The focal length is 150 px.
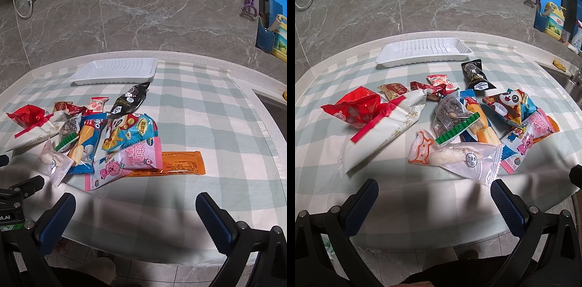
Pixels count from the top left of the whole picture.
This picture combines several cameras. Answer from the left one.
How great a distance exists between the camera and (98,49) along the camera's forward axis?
50.1 centimetres

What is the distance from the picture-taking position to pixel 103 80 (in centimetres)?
39.4

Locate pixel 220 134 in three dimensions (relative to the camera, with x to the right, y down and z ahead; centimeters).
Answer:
(14.8, -1.7, 25.6)

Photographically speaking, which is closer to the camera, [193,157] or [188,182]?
[188,182]

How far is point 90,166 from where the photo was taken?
20.0 centimetres

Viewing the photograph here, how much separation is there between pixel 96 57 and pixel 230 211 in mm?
654

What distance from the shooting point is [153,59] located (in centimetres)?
48.5

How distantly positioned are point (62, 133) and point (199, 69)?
0.520 m

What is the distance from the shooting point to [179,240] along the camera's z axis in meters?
0.142

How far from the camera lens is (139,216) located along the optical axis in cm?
16.6

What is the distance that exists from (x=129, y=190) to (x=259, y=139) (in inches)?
11.52

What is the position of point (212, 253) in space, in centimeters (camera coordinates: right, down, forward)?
(8.5, 12.9, 12.5)

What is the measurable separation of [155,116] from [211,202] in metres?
0.226

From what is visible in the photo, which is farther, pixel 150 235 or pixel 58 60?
pixel 58 60

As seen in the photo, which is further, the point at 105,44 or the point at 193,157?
the point at 105,44

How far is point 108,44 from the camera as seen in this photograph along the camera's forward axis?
483 mm

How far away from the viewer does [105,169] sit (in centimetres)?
19.1
